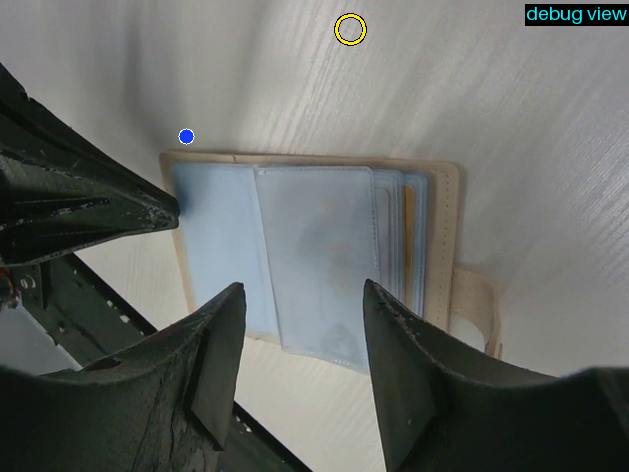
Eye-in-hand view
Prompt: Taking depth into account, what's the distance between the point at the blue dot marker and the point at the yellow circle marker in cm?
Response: 10.3 cm

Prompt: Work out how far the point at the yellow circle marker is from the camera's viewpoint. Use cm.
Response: 14.0 cm

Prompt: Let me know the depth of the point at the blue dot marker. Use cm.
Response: 20.1 cm

